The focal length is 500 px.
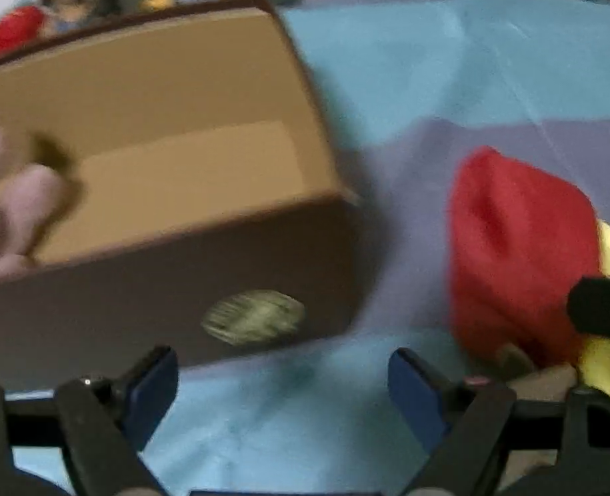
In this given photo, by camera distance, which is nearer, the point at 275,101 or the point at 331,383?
the point at 331,383

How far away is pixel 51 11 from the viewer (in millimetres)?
553

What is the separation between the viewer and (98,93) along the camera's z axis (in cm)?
33.7

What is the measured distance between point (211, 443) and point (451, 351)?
13.4 centimetres

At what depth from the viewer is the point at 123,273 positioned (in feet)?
0.604

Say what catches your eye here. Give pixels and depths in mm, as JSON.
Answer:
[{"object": "brown cardboard box", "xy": [111, 319], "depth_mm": 207}]

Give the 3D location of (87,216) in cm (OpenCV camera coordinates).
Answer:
(-15.7, -2.2, 33.4)

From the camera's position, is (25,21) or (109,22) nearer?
(109,22)

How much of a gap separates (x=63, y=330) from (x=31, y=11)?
52.3 cm

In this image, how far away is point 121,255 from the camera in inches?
6.97

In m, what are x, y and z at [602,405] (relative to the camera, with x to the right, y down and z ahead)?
(0.058, 0.031, 0.081)

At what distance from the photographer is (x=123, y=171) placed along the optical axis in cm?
35.9

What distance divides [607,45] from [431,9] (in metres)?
0.203

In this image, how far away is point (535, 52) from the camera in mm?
423

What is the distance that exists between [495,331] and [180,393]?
16.4 cm

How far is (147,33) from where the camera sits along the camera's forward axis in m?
0.315

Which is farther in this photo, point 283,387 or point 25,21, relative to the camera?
point 25,21

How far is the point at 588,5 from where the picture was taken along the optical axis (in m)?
0.491
